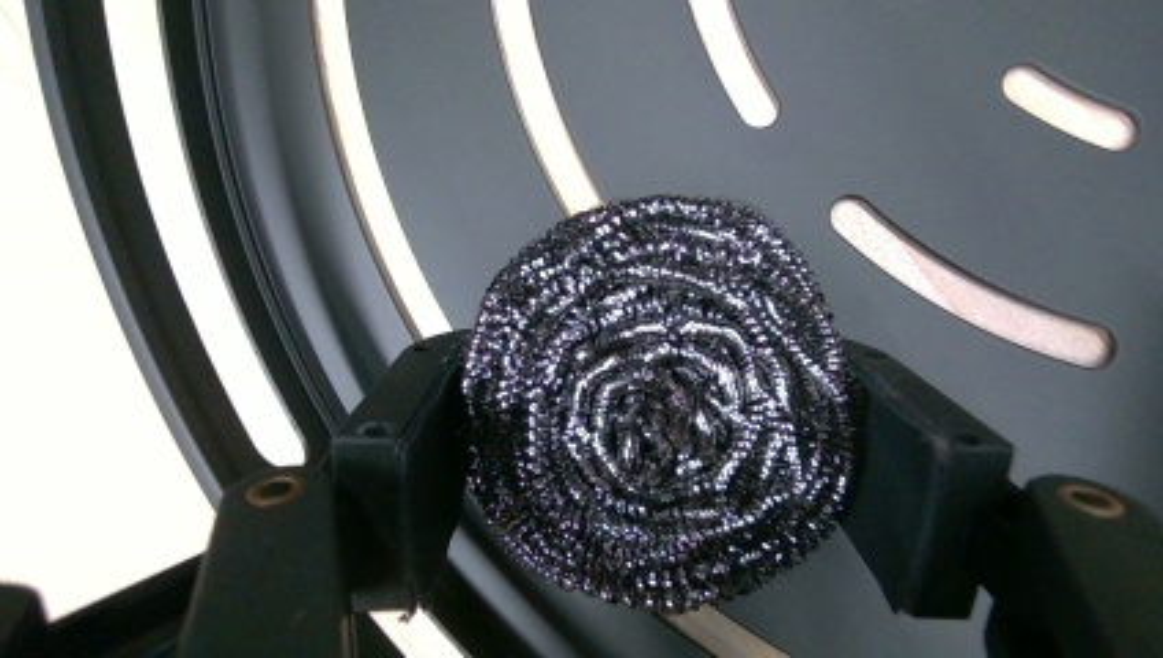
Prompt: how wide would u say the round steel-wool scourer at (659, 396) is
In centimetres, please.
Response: About 5.1 cm

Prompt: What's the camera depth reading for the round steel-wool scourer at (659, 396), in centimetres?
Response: About 7.7 cm

